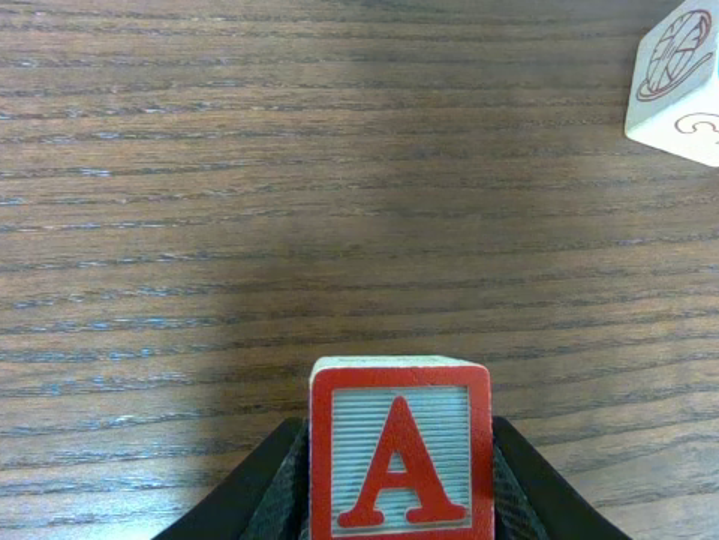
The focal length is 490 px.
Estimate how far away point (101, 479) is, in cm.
9.6
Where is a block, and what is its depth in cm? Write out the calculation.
Pixel: (403, 488)
Opposite edges: (310, 448), (492, 448)
Size in pixels = 492 - 310 = 182 px
Actual size: about 2.9 cm
Distance = focal length * actual size / size in pixels = 490 * 2.9 / 182 = 7.8 cm
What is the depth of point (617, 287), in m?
0.121
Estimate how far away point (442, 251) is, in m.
0.114
